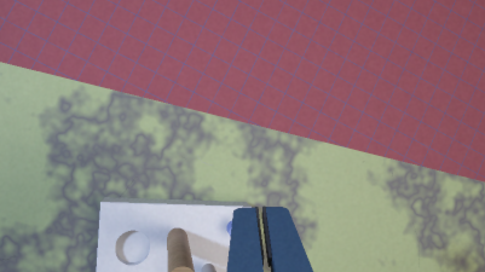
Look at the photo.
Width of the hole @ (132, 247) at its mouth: 20 millimetres
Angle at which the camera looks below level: 79°
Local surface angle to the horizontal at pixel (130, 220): 0°
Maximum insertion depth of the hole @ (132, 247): 5 millimetres
